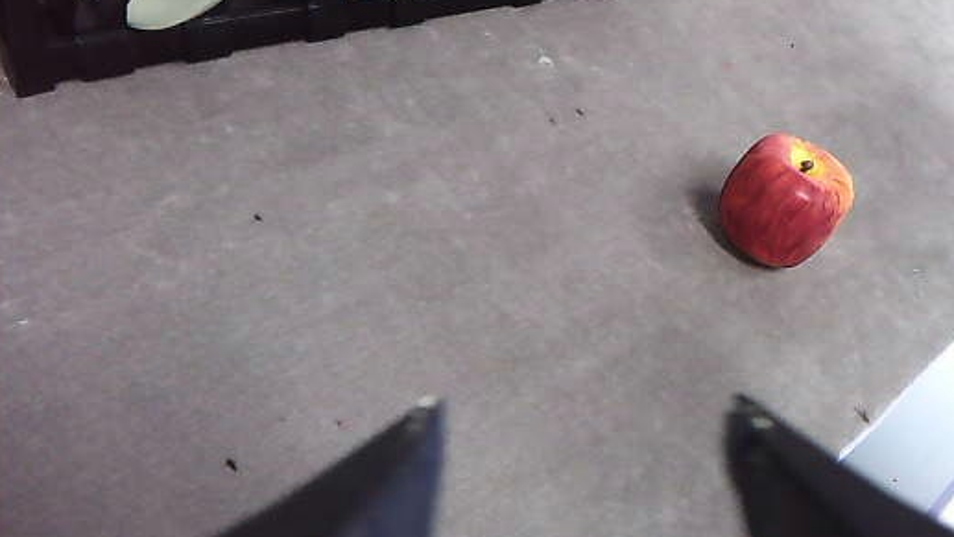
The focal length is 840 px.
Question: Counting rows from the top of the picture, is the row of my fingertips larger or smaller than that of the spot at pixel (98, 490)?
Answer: smaller

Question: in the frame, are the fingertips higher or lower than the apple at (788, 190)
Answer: lower

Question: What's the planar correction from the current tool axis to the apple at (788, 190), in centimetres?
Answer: 11.2 cm right, 5.8 cm down

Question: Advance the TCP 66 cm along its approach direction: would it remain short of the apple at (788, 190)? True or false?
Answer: false

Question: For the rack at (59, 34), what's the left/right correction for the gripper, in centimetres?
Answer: 24.4 cm left

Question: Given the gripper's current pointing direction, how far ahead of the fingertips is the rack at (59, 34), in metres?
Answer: 0.286 m

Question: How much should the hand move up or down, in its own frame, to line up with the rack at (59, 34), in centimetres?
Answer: 3.2 cm up

